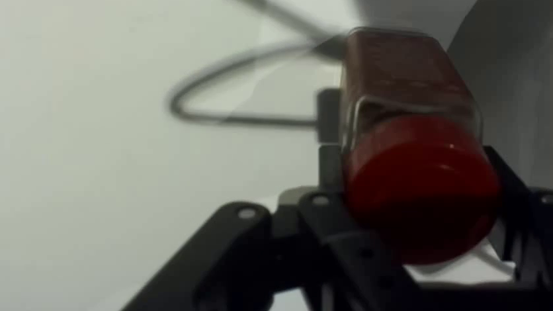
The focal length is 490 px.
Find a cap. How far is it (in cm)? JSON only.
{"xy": [424, 188], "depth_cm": 12.9}
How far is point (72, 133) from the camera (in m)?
0.255
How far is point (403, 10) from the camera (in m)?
0.220
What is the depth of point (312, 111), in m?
0.244
